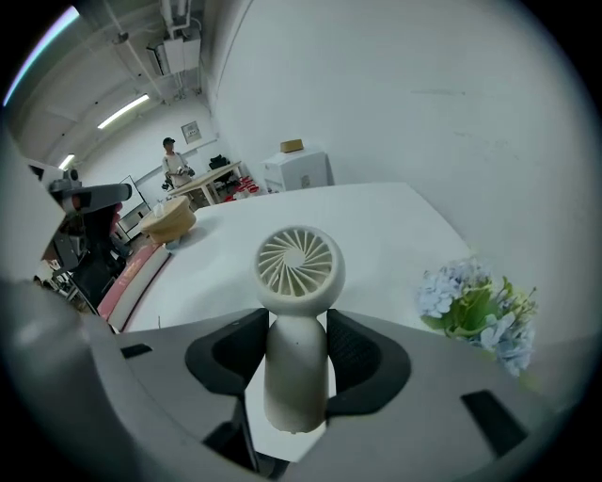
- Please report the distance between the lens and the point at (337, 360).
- 7.5 cm
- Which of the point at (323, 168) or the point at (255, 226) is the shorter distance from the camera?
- the point at (255, 226)
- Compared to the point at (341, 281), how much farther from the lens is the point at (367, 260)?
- 12.7 cm
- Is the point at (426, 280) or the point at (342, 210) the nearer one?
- the point at (426, 280)
